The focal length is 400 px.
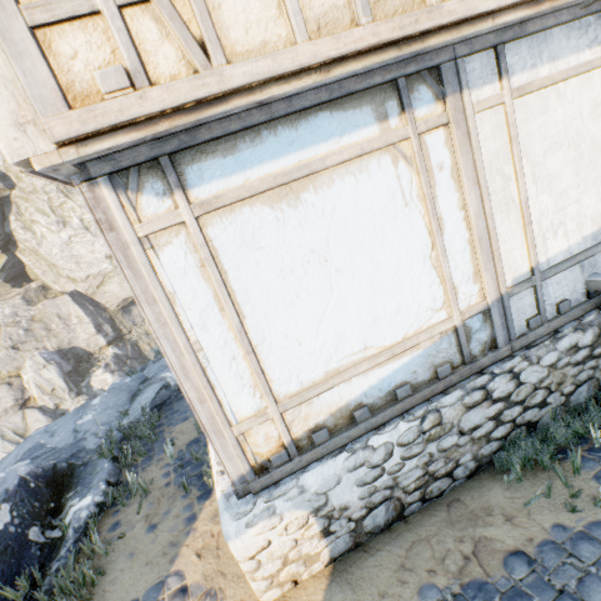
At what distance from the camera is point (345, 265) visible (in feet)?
11.4

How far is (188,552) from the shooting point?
14.9 ft

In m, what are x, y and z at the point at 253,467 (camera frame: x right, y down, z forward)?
(-0.42, 1.51, 3.57)

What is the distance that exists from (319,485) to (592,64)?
4.72 meters

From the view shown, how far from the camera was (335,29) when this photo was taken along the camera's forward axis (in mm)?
2516

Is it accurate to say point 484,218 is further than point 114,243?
Yes

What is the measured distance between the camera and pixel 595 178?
4112mm

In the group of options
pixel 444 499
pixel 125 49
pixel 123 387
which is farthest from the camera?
pixel 123 387

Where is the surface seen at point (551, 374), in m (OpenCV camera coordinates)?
(2.69, 0.79, 4.17)

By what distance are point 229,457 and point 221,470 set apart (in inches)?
28.6

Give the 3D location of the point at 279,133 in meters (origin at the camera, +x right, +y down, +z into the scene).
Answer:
(-0.16, -1.28, 3.10)

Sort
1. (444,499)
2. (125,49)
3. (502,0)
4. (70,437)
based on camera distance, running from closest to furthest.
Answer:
(125,49) → (502,0) → (444,499) → (70,437)

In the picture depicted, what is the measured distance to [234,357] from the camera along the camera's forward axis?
333cm

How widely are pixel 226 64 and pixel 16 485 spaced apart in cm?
608

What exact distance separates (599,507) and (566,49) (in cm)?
413

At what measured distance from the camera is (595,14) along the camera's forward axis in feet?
12.3

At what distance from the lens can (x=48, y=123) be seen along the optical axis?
7.01ft

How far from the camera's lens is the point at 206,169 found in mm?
3001

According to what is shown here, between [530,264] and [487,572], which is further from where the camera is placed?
[530,264]

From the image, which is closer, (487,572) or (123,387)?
(487,572)

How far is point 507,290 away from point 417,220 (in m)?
1.29

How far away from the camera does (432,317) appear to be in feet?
12.6

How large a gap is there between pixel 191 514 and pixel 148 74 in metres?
4.94
